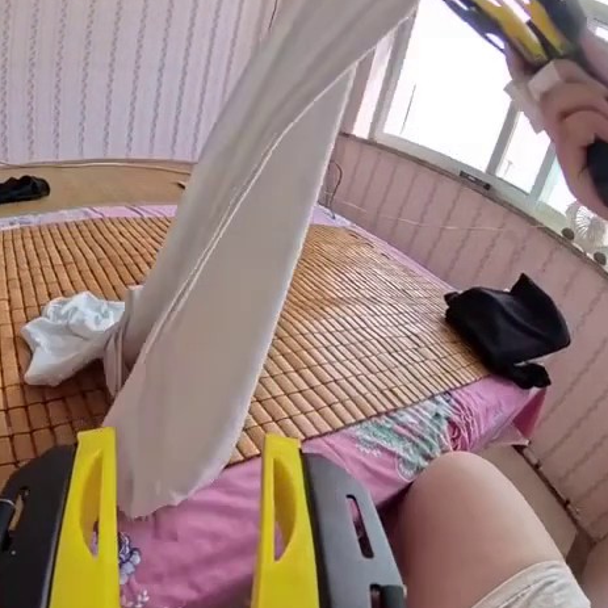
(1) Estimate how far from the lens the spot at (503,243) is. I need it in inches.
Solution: 69.6 in
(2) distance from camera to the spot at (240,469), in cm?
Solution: 37.7 cm
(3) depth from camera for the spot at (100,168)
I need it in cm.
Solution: 158.8 cm
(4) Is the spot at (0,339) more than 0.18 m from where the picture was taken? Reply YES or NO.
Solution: YES
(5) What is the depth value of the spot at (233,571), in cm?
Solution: 29.2 cm
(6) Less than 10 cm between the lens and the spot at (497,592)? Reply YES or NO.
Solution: NO
